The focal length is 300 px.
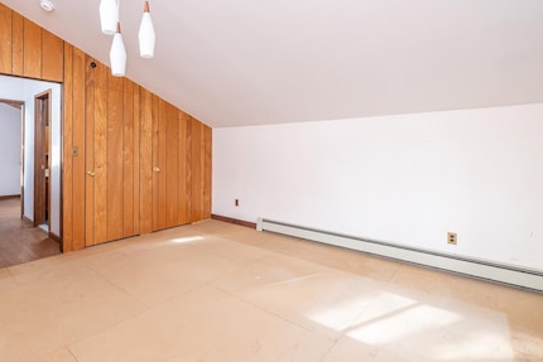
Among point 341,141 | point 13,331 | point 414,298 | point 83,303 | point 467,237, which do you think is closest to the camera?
point 13,331

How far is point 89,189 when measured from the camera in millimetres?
3369

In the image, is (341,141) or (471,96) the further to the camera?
(341,141)

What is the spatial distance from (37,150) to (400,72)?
4895 millimetres

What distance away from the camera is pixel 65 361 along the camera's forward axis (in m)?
1.63

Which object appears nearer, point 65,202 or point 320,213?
point 65,202

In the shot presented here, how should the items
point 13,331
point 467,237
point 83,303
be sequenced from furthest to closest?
point 467,237, point 83,303, point 13,331

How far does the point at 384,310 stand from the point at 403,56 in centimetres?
195

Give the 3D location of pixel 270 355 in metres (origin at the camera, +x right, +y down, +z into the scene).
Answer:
(-0.03, 0.98, 1.87)

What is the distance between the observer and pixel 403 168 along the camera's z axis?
3492mm

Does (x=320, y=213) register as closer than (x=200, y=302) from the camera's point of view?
No

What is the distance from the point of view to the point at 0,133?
19.6 ft

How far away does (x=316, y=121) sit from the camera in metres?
3.95

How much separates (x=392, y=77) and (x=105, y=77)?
3.17m

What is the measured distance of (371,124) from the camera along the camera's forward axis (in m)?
3.61

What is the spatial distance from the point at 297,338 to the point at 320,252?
1.71 m

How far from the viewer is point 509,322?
8.12ft

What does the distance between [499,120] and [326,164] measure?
1.68m

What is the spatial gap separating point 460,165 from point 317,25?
200 centimetres

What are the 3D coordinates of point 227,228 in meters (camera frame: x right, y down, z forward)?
(-0.70, 0.69, 4.58)

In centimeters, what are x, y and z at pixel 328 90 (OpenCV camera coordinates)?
(56, -96, 315)

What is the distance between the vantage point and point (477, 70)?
2.55 meters

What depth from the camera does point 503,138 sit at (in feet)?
9.96
